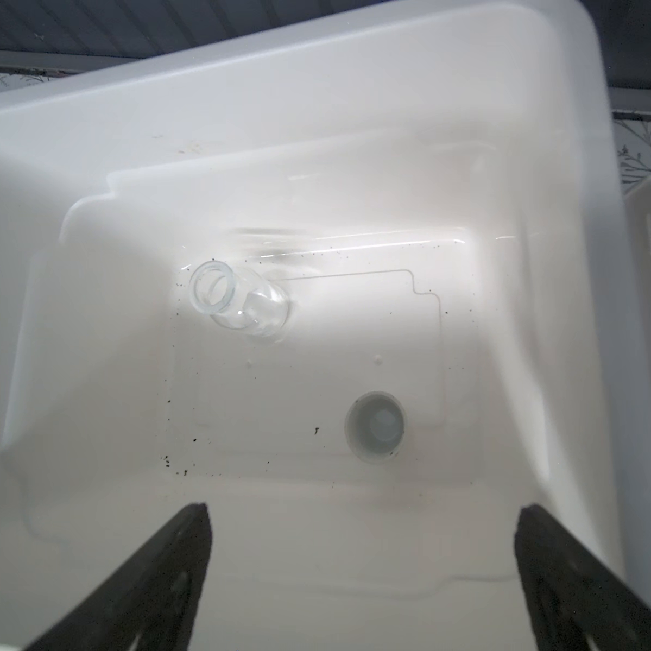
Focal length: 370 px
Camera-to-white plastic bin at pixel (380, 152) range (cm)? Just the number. 20.8
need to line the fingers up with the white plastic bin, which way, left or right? right
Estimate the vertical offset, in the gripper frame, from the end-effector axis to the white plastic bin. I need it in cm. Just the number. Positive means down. -7.2
